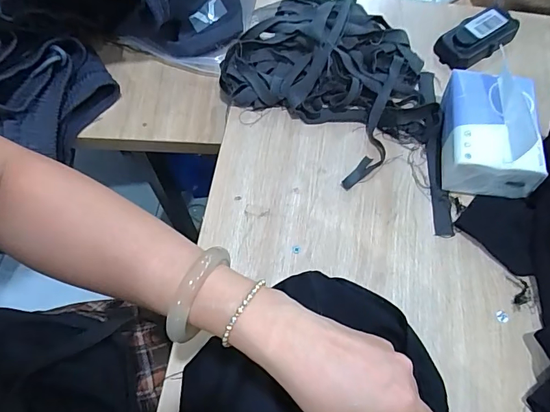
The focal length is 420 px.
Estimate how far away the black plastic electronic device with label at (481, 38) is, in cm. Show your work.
Edges: (440, 62), (511, 15)
Real size ≈ 10.3 cm
Size in pixels = √((511 - 440)² + (62 - 15)²) = 85 px
Depth = focal length × real size / size in pixels = 420 × 10.3 / 85 = 50.9 cm
